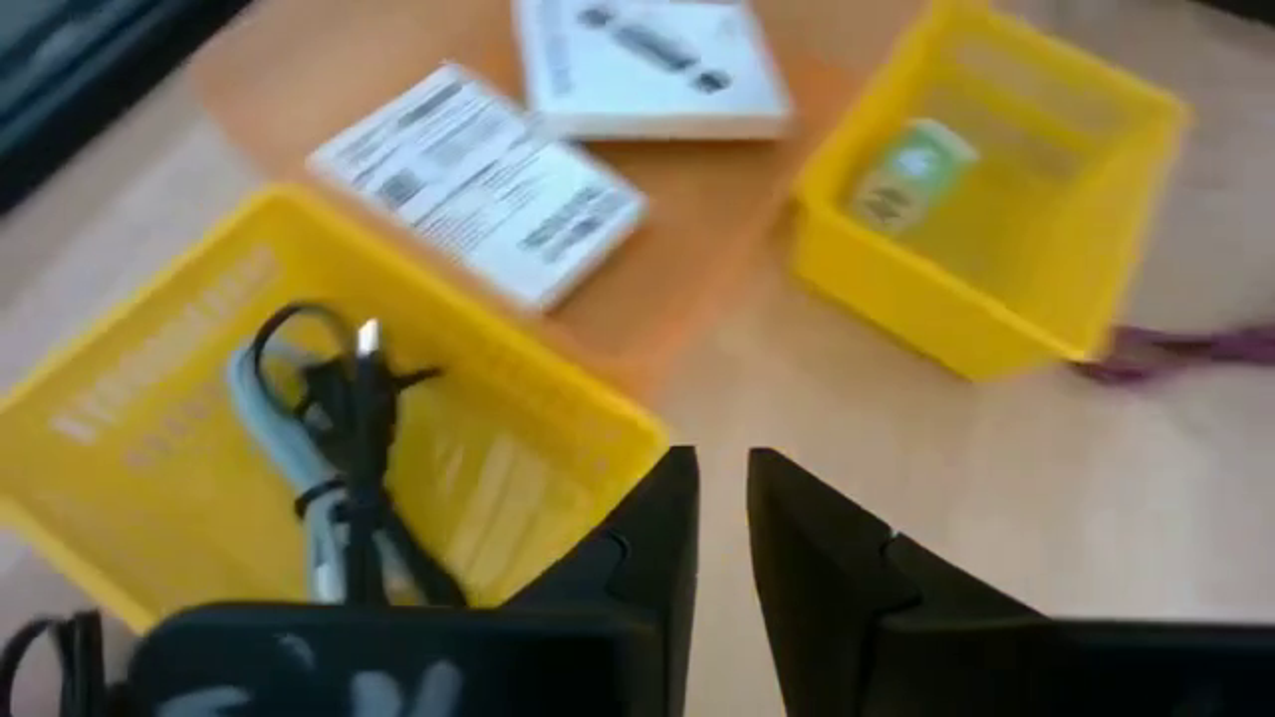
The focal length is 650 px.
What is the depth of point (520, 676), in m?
0.036
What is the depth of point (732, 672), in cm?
20.1
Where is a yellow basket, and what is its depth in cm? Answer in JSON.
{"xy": [1082, 162], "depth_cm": 29.4}
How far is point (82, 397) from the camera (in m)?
0.176
